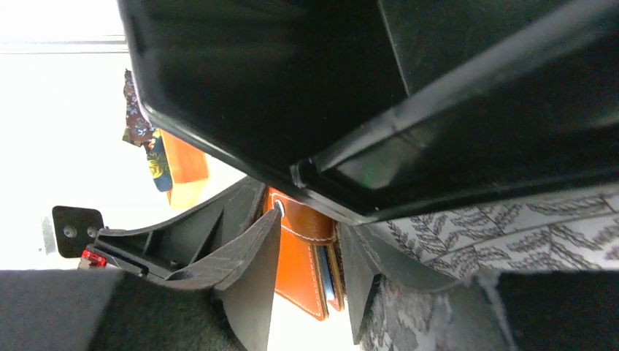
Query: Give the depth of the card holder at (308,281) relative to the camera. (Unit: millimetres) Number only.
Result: 159
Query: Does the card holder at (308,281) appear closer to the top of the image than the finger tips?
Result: no
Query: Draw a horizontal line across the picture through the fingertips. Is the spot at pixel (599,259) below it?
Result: yes
